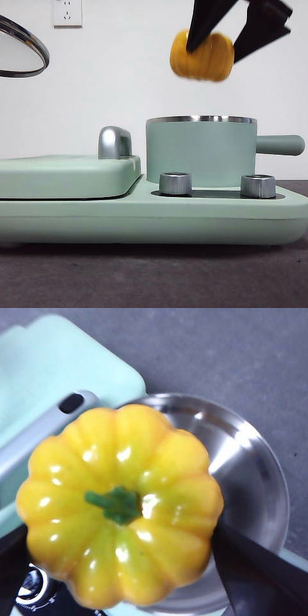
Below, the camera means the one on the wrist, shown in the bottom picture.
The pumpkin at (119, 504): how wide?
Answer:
Close to 7.1 centimetres.
